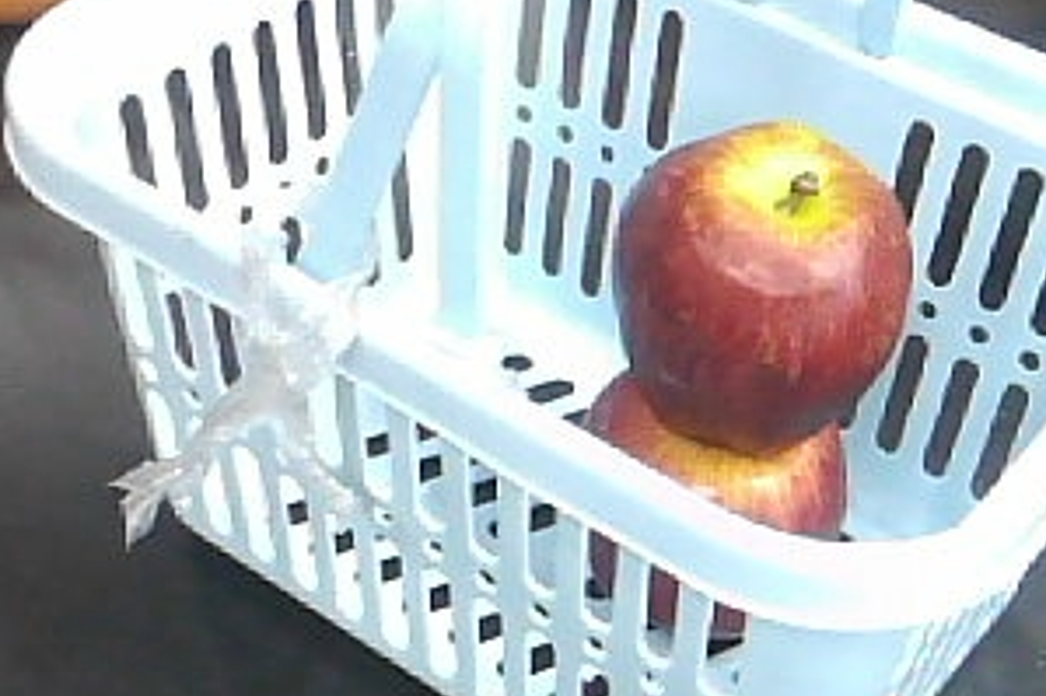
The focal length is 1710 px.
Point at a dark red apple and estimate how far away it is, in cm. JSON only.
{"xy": [760, 267], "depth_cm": 39.4}
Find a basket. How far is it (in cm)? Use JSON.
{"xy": [264, 141], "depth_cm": 48.6}
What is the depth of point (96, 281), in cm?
58.4
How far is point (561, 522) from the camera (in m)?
0.360
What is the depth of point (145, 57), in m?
0.437
